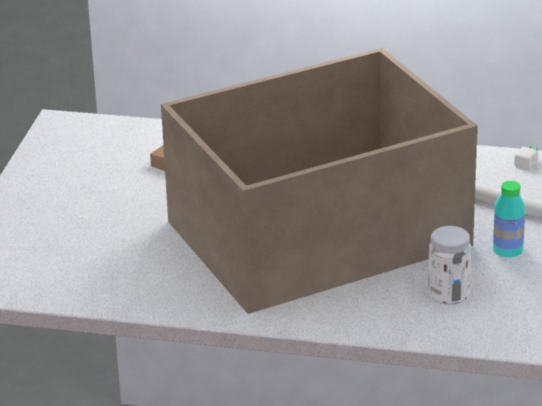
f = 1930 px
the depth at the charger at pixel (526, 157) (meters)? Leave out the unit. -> 3.26
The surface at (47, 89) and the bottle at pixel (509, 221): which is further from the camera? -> surface at (47, 89)
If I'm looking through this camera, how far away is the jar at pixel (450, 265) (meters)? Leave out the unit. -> 2.90
